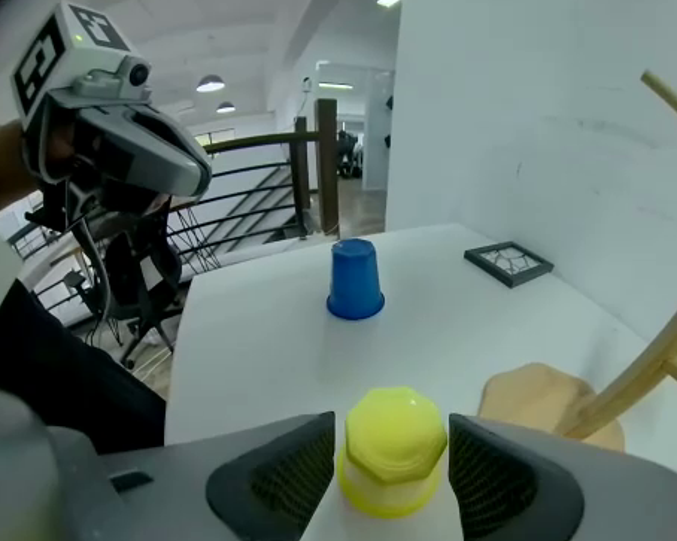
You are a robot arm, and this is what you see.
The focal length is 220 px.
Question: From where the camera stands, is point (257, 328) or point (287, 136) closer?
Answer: point (257, 328)

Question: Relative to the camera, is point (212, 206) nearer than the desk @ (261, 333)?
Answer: no

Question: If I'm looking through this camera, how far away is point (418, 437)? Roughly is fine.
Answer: 9 cm

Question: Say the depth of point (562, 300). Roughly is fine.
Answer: 24 cm

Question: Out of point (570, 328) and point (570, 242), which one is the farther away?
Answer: point (570, 242)

